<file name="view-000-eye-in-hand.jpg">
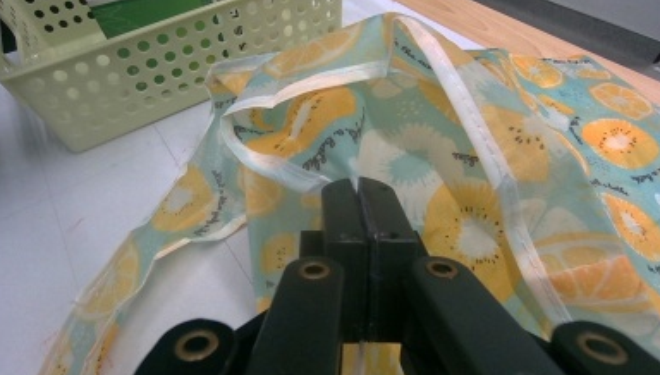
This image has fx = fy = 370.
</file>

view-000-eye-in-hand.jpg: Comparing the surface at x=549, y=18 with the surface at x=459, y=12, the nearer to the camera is the surface at x=459, y=12.
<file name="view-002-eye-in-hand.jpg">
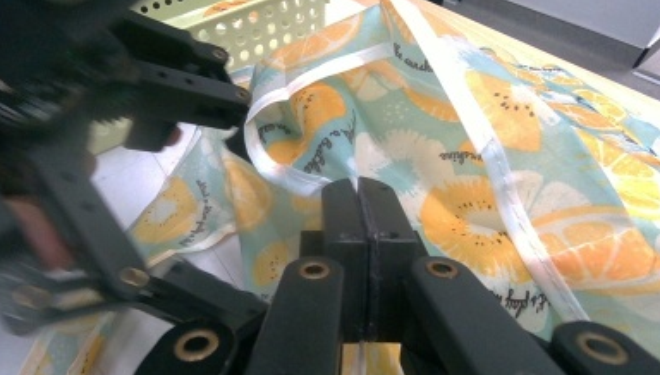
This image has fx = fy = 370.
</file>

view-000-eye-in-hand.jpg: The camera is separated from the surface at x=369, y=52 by 15.8 cm.
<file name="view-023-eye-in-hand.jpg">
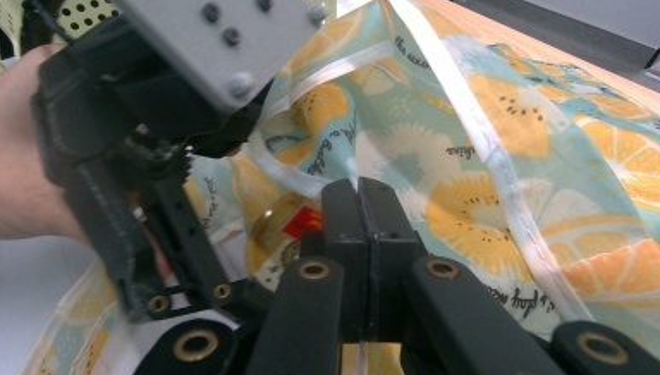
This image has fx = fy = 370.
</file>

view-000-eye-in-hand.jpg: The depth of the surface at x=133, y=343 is 20.9 cm.
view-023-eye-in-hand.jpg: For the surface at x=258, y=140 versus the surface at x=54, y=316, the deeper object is the surface at x=54, y=316.
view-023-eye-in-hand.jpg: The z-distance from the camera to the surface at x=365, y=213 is 9.2 cm.
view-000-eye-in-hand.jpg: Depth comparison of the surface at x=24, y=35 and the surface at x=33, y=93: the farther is the surface at x=24, y=35.
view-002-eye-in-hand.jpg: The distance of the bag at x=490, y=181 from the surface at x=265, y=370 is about 11.5 cm.
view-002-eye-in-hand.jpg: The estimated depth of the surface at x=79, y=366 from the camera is 20.7 cm.
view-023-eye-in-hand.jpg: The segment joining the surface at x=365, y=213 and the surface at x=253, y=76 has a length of 5.1 cm.
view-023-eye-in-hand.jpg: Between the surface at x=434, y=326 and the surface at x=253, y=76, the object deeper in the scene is the surface at x=253, y=76.
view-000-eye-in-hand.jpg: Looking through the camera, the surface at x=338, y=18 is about 36.3 cm away.
